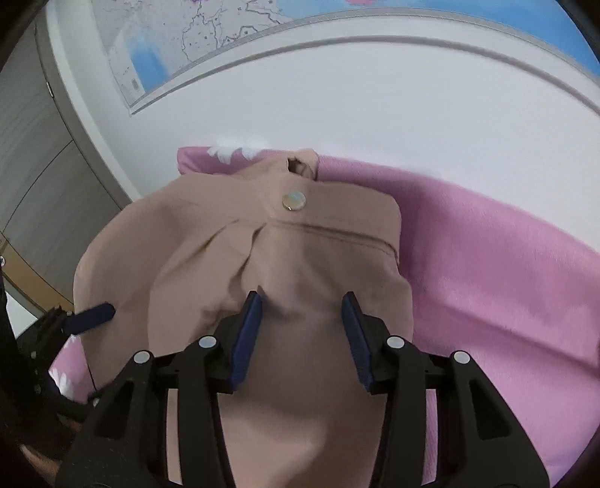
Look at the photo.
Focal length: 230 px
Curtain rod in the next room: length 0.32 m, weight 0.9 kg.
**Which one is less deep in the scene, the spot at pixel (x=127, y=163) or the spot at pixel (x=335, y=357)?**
That's the spot at pixel (x=335, y=357).

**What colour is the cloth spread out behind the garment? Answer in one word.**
Pink

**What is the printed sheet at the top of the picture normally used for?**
It is used to look up places and see where they are.

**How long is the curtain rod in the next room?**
0.32 m

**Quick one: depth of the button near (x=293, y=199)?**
It's 0.129 m away.

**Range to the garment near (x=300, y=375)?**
About 0.093 m from the camera.

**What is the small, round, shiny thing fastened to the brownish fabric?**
A button

